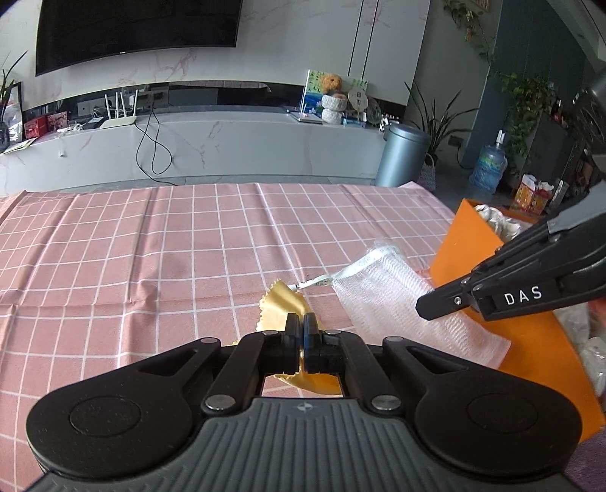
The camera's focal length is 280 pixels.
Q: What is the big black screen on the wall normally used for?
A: Watching programmes and videos
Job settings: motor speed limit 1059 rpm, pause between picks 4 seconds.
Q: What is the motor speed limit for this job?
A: 1059 rpm
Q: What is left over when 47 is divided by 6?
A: 5
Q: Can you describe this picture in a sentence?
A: A black gripper holds something gold-coloured over a pink checked cloth, with a whitish mesh-like pouch and an orange box nearby and a living room with a wall-mounted TV behind.
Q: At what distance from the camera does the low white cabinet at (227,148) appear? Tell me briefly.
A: Close to 4.3 feet.
